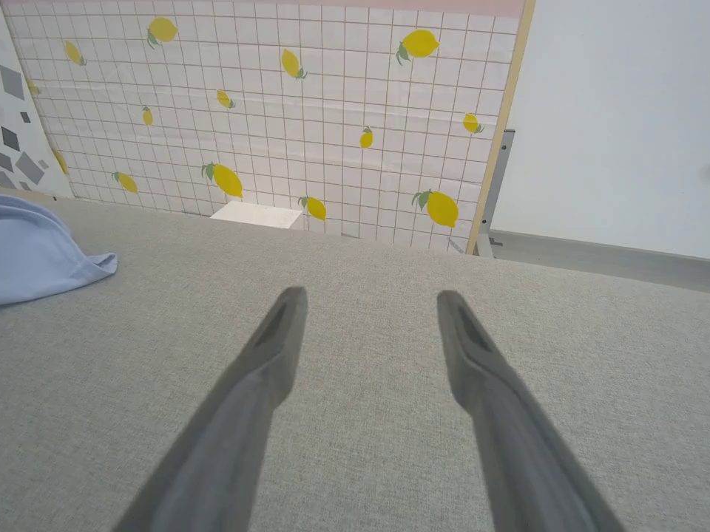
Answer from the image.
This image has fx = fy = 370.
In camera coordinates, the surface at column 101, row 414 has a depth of 9 inches.
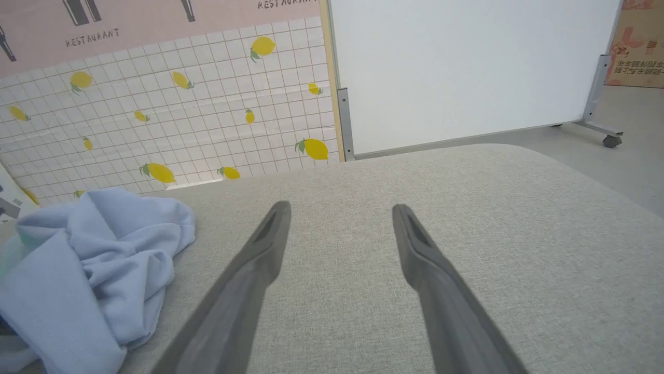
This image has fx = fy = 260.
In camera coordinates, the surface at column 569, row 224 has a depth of 10 inches.
